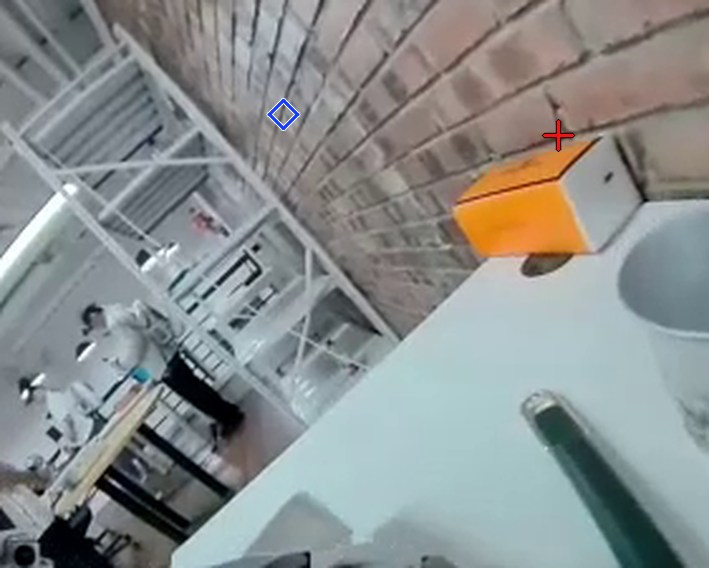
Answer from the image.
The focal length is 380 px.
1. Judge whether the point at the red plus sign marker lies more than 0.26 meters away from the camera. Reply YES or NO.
YES.
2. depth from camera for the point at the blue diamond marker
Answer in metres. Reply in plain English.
In this image, the depth of the point at the blue diamond marker is roughly 0.91 meters.
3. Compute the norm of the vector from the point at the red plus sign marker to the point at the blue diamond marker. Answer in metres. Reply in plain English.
The point at the blue diamond marker lies at a distance from the point at the red plus sign marker of about 0.71 meters.
